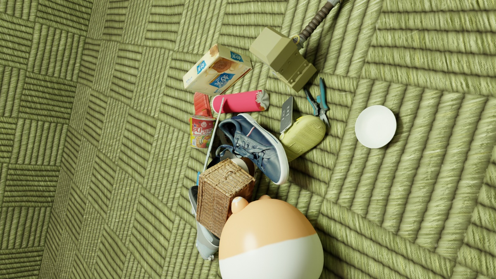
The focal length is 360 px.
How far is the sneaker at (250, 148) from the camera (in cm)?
101.0
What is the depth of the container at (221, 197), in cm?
100.3
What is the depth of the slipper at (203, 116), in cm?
138.4
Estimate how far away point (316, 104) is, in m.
0.99
